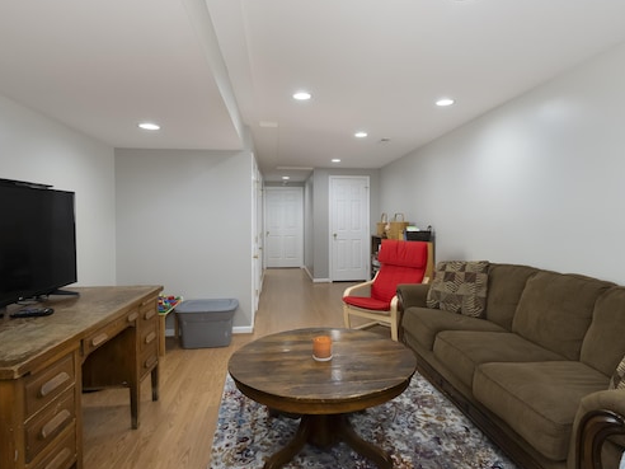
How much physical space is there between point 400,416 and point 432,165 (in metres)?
3.18

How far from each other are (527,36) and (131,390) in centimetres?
309

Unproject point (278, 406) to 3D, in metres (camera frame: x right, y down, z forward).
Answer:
(-0.15, 0.76, 1.56)

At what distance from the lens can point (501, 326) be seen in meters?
2.64

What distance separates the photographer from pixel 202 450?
1.94m

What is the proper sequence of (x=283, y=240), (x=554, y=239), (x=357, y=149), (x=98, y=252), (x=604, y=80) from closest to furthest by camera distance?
(x=604, y=80)
(x=554, y=239)
(x=98, y=252)
(x=357, y=149)
(x=283, y=240)

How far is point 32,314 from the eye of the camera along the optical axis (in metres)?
1.65

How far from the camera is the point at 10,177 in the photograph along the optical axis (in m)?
2.18

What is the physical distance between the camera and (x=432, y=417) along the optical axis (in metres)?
2.21

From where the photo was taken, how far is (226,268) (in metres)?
3.81

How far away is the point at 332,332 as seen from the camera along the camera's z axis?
2385mm

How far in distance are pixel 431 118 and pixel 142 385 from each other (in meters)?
3.51

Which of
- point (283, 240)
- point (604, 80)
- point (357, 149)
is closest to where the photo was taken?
point (604, 80)

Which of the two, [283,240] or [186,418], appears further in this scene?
[283,240]

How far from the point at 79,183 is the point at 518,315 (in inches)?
146

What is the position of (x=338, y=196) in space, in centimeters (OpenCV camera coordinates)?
(53, -77, 680)

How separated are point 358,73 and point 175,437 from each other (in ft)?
8.50

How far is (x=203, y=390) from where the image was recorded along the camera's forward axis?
2.62 metres

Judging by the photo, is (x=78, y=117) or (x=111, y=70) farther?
(x=78, y=117)

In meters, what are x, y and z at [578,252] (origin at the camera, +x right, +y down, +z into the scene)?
(1.82, 0.12, 2.31)

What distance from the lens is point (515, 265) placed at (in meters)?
2.85

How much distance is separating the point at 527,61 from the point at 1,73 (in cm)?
304

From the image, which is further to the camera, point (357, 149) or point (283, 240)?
point (283, 240)
